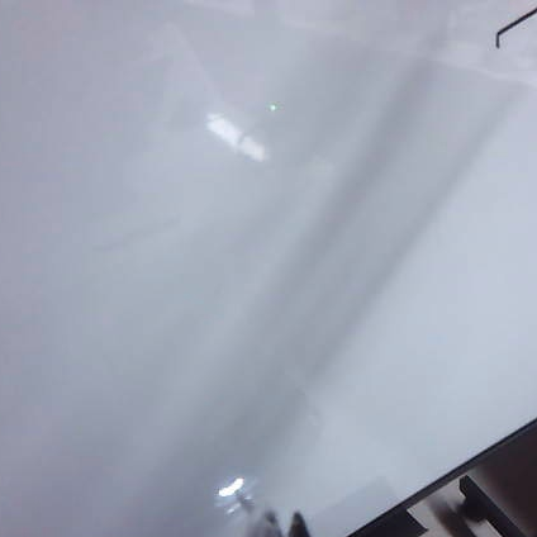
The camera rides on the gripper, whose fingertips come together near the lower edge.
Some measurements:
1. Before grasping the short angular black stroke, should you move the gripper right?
yes
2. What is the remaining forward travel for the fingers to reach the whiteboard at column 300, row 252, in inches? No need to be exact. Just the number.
10
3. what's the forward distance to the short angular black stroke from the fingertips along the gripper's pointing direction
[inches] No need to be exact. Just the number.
12
